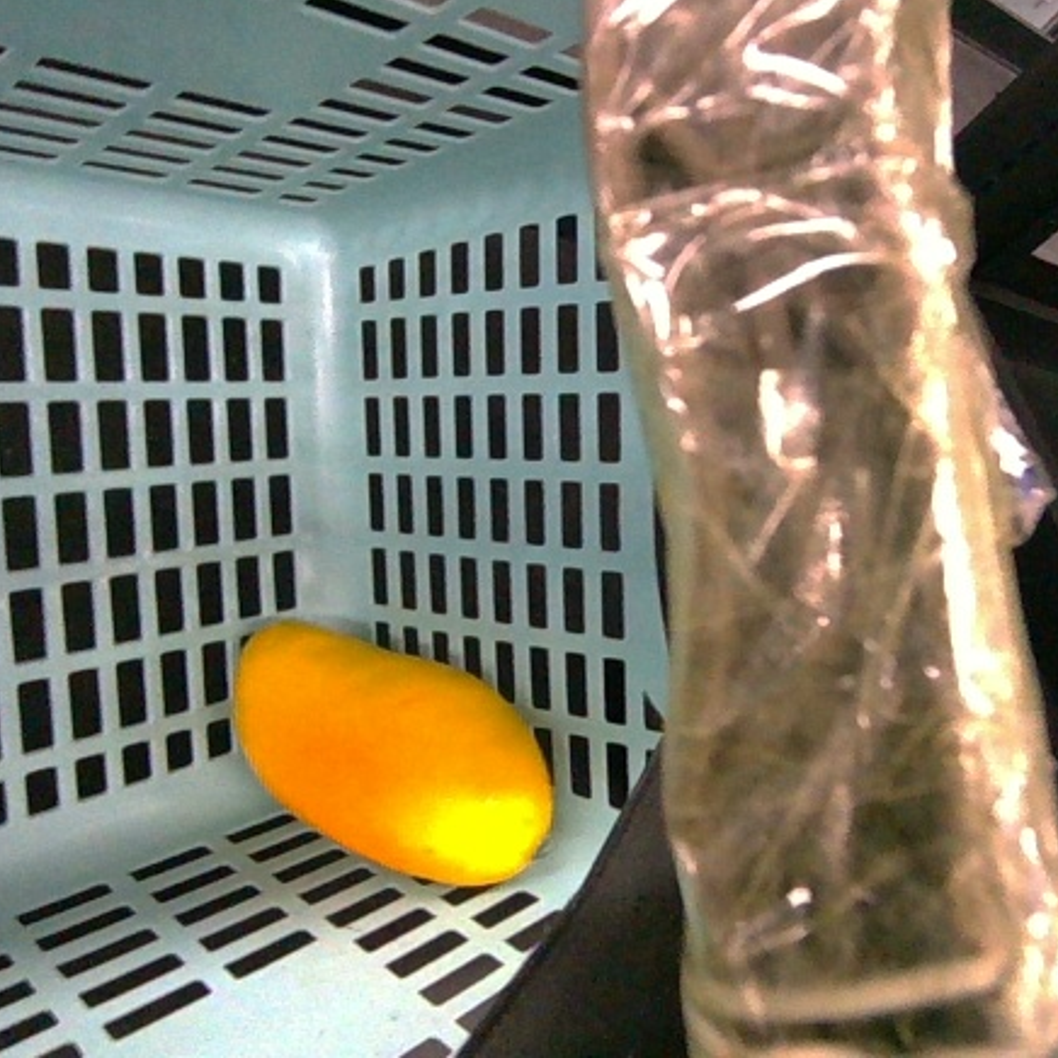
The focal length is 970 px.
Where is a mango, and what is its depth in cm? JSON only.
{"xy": [391, 755], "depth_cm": 26.3}
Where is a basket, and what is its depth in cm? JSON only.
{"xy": [112, 379], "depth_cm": 28.5}
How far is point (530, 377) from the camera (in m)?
0.28
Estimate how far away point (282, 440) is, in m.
0.33
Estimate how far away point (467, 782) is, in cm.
26.2
